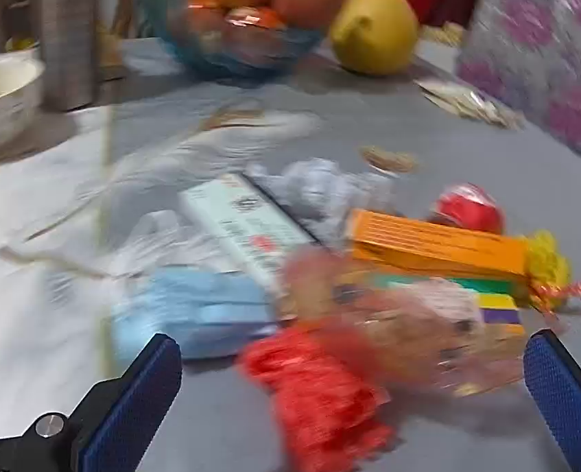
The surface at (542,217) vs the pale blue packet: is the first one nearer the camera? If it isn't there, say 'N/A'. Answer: no
